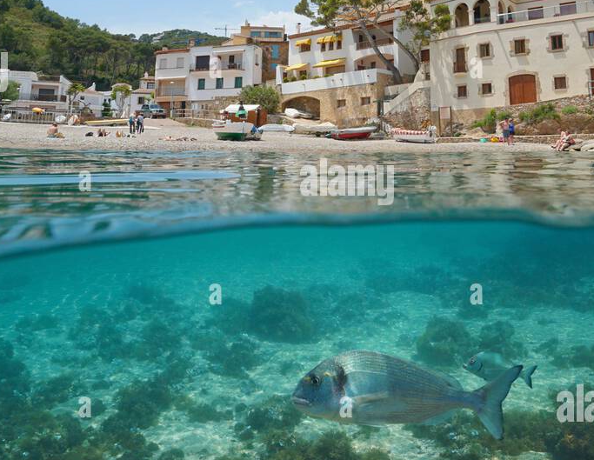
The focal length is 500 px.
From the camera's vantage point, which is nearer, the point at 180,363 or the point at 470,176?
the point at 180,363

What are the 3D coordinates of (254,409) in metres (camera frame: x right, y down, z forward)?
(-0.72, 3.21, 9.13)

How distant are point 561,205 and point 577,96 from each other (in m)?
28.6

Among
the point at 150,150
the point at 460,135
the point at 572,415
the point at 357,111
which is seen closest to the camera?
the point at 572,415

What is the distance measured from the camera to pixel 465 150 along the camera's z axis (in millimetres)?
26278

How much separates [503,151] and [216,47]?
5120cm

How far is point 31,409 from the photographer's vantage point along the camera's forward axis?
33.2ft

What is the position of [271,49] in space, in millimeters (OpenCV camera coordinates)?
(-3280, -26183, 72100)

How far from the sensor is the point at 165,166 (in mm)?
16735

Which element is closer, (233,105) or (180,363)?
(180,363)

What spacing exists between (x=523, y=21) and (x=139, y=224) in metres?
38.5

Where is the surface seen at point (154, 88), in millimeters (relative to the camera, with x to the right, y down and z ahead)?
(-21601, -22076, 79439)

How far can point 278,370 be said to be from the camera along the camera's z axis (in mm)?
11201

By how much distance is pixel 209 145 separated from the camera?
27.8 meters

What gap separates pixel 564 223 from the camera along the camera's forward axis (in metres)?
12.8

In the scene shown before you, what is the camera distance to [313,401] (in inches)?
159

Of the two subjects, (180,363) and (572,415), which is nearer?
(572,415)

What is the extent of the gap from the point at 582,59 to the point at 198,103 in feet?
151

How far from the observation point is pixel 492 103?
39.4 meters

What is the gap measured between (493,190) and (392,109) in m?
33.1

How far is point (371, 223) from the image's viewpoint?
43.3 ft

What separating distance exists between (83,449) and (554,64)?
131 feet

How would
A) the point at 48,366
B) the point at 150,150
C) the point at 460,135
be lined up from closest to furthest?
the point at 48,366 → the point at 150,150 → the point at 460,135
